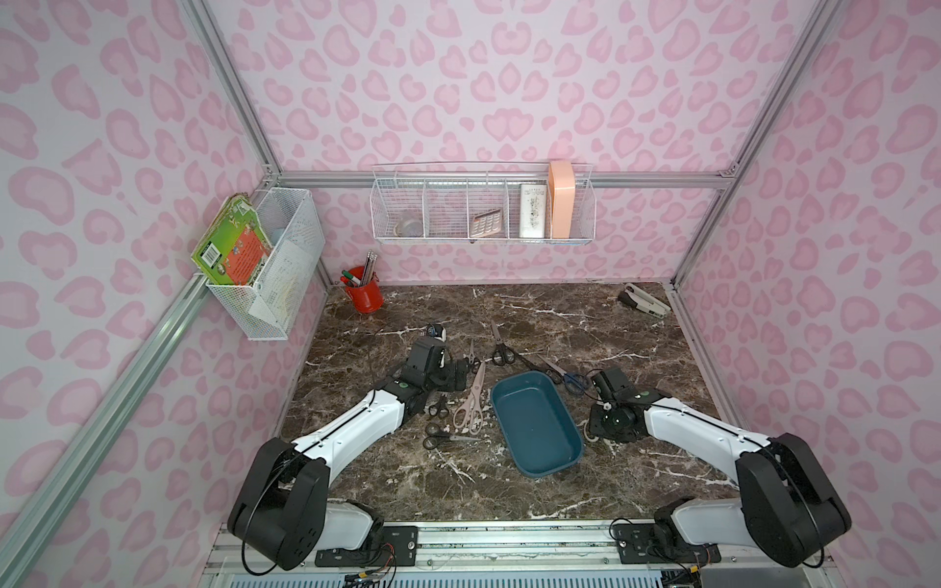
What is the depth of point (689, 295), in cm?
123.3
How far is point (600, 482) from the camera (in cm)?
83.1
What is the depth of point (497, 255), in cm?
118.9
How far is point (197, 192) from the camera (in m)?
0.728
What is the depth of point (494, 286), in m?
1.234
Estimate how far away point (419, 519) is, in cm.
78.8
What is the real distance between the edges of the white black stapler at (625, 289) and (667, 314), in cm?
14.3
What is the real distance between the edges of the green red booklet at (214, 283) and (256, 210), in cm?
18.3
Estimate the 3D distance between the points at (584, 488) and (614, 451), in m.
0.119
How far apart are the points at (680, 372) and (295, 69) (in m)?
1.199
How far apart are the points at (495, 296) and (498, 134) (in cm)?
48.2
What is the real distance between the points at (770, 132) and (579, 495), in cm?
95.1
